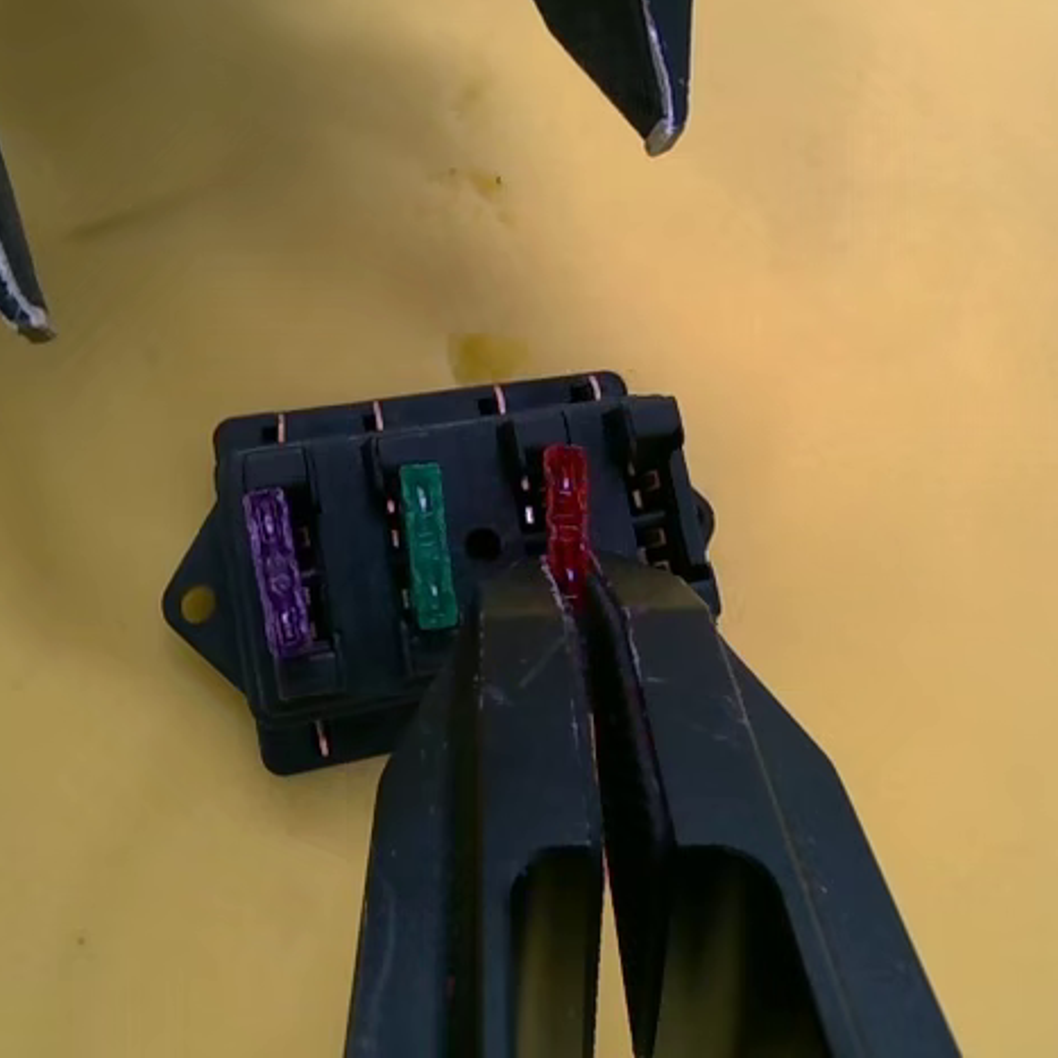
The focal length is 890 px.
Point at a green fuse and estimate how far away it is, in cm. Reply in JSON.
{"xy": [429, 544], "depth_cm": 12.4}
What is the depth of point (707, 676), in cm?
7.1
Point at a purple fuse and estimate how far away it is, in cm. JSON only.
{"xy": [277, 578], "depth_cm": 12.2}
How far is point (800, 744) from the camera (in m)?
0.07
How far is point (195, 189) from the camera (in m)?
0.15
